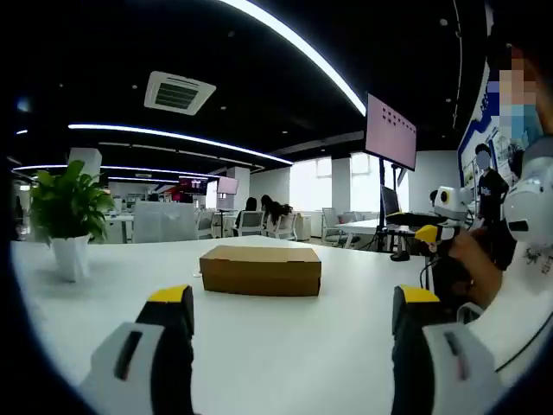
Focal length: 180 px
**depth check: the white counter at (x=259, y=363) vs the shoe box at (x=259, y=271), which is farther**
The shoe box is the more distant one.

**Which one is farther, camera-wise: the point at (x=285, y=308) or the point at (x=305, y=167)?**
The point at (x=305, y=167) lies farther out.

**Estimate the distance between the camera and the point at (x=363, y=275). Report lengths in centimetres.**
54 cm.

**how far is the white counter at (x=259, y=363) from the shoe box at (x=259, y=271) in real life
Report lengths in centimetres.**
Approximately 23 cm.

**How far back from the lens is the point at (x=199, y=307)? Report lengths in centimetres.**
Depth: 32 cm.

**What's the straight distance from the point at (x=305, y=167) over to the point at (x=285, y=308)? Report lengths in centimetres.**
592 cm

